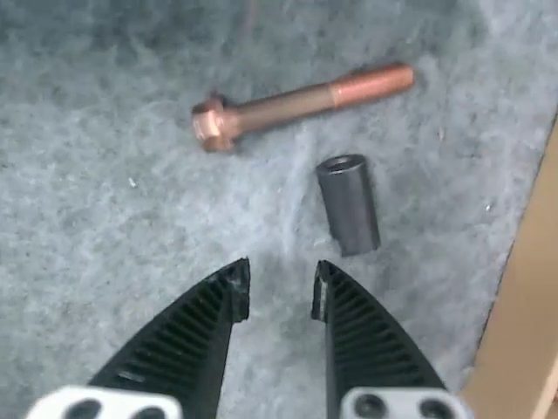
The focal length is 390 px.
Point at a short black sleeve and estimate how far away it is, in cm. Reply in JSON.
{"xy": [349, 203], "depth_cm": 14.5}
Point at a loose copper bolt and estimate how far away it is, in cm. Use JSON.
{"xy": [296, 105], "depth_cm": 13.3}
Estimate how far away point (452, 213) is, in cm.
16.6
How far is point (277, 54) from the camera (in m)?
0.135
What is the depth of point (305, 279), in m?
0.163
